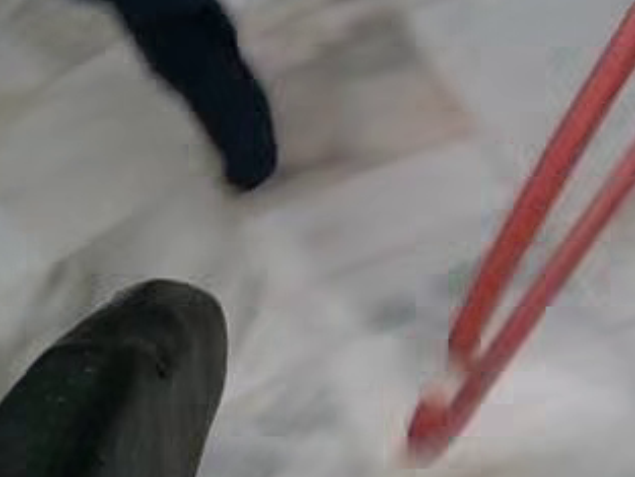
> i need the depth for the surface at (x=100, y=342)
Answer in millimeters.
79 mm.
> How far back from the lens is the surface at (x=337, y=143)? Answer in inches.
39.5 in.
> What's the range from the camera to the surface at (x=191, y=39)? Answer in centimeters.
81.9 cm.
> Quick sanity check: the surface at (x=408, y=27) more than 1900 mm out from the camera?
No.
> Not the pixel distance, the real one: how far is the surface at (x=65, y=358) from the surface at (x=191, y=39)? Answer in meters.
0.776 m.
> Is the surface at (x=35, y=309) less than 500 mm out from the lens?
No.
